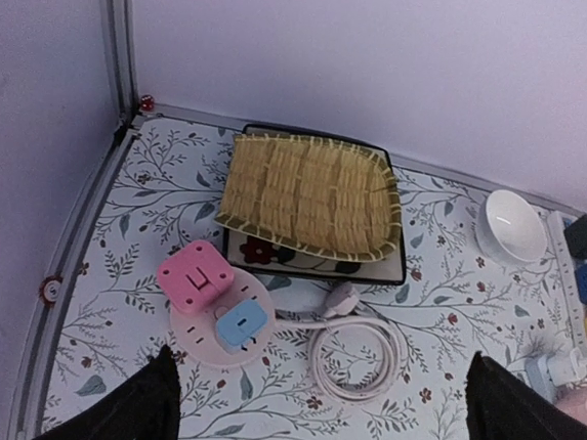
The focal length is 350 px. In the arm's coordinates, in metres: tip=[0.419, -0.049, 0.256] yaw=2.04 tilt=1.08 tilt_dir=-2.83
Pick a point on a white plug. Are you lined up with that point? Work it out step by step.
White plug: at (341, 302)
Going straight down, the gripper lands at: (248, 403)
Error right in the picture ≈ 0.083 m
Error up in the picture ≈ 0.102 m
Picture right, in the arm's axes = (cos(yaw), sin(yaw)) = (cos(2.04), sin(2.04)) = (-0.452, 0.892)
Picture up, in the arm's axes = (-sin(yaw), cos(yaw)) = (-0.892, -0.452)
Move = error right × picture right + error up × picture up = 0.083 × (-0.452, 0.892) + 0.102 × (-0.892, -0.452) = (-0.129, 0.028) m
Target = tip + move = (0.419, -0.049) + (-0.129, 0.028) = (0.290, -0.021) m
Length of the move = √((-0.129)² + 0.028²) = 0.132 m
Lined up (within 0.02 m)? 0.132 ≥ 0.02, so no
